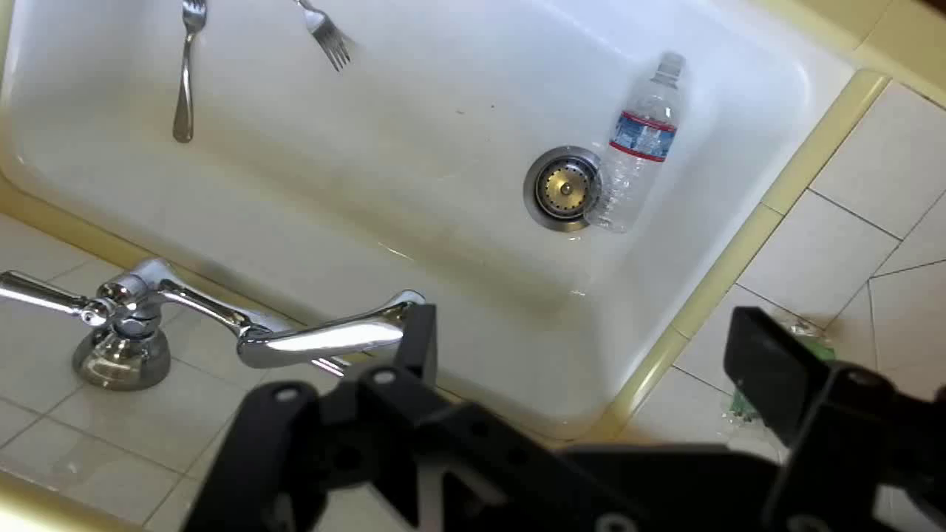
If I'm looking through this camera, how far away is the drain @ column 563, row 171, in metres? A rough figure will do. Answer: About 0.69 metres
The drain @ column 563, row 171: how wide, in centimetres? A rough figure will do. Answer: About 8 centimetres
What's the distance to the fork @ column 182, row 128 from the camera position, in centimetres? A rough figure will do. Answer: About 71 centimetres
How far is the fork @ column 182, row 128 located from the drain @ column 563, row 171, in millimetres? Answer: About 498 millimetres
